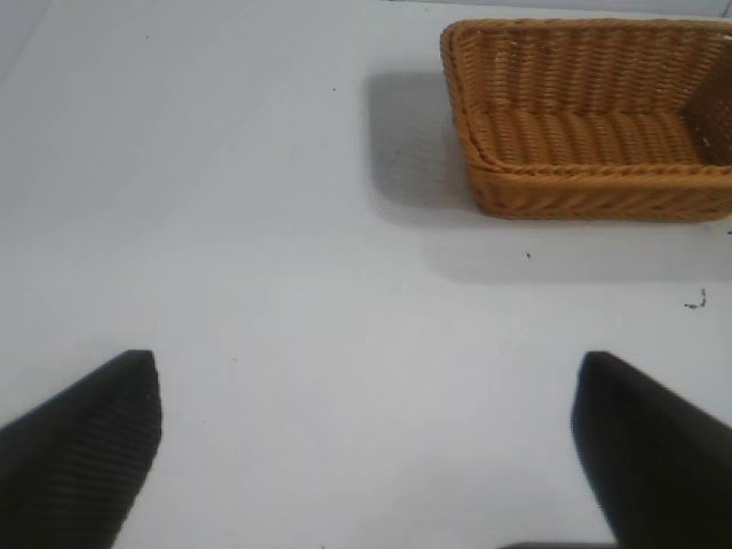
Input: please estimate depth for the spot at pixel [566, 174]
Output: Around 0.37 m.
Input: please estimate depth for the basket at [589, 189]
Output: Around 0.38 m.
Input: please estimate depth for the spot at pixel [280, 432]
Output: Around 0.34 m.
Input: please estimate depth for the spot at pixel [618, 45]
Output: Around 0.46 m.
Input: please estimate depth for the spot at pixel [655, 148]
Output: Around 0.48 m.
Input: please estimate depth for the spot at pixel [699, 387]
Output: Around 0.36 m.
